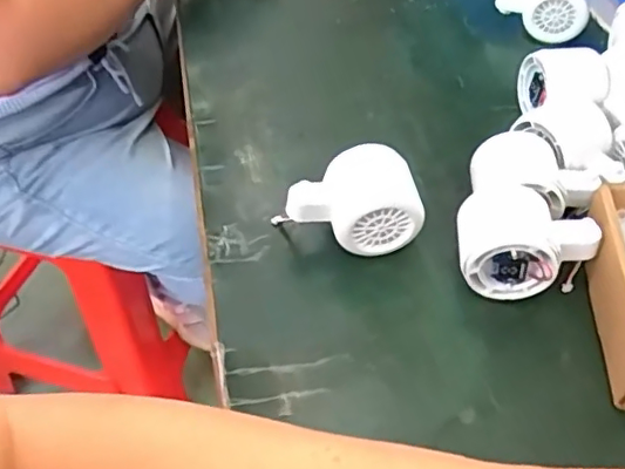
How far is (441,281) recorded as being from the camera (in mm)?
426

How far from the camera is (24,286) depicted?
1226 mm

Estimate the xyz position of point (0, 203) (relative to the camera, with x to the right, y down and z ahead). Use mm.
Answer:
(-325, -33, 706)

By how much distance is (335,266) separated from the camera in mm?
438

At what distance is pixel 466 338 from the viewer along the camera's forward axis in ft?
1.305

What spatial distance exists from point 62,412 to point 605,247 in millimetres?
311

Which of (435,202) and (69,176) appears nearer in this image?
(435,202)

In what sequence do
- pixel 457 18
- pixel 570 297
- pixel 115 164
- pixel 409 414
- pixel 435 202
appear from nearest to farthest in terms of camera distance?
pixel 409 414 → pixel 570 297 → pixel 435 202 → pixel 457 18 → pixel 115 164

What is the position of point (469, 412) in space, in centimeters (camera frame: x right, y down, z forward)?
(8.7, 9.8, 36.4)

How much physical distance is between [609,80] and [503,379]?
0.839 feet

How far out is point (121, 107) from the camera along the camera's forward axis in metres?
0.753

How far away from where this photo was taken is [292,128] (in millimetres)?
509

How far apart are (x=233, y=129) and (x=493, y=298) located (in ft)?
0.792

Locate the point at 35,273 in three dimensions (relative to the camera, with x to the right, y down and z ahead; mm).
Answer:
(-501, 70, 1227)

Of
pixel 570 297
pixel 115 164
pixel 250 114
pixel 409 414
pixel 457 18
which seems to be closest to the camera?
pixel 409 414

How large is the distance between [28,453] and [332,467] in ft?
0.424

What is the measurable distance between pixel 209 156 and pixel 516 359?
265 mm

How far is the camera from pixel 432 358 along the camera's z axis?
1.264 feet

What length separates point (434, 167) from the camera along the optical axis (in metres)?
0.502

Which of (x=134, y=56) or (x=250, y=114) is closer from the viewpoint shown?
(x=250, y=114)

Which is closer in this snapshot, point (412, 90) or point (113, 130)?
point (412, 90)

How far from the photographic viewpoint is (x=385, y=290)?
41.6 cm

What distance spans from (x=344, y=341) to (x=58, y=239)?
452 millimetres
